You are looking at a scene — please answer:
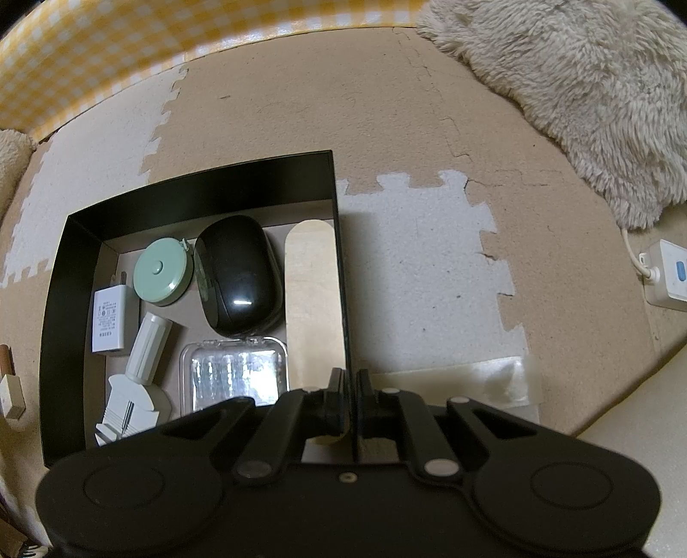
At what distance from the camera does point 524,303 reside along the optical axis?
0.195 metres

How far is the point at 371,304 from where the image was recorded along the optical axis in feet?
0.655

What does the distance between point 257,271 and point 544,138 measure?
28.4 cm

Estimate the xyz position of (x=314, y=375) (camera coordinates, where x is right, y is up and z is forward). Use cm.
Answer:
(-2.0, -4.3, 17.1)

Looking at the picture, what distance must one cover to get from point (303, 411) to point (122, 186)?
0.309 meters

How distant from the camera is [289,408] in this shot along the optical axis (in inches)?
3.10

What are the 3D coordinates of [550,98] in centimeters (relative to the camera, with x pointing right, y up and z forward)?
(17.3, 17.4, 19.7)

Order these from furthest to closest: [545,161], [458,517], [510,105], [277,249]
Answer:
[510,105]
[545,161]
[277,249]
[458,517]

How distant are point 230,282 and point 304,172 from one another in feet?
0.247

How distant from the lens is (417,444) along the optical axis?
2.39 inches

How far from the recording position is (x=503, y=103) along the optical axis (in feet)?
0.837

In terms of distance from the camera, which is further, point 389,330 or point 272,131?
point 272,131

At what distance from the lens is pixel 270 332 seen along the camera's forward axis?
192mm

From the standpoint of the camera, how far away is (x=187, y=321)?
199mm

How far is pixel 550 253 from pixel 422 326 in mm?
117

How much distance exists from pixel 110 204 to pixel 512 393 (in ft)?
0.953

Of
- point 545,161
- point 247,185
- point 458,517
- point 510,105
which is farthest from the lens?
point 510,105

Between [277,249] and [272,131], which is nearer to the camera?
[277,249]

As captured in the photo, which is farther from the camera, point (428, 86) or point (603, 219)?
point (428, 86)

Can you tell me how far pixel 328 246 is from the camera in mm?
193

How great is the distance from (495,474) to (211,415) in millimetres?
65

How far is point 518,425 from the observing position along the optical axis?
0.212 feet

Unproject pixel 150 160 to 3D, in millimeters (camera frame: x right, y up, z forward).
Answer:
(-203, 138, 255)
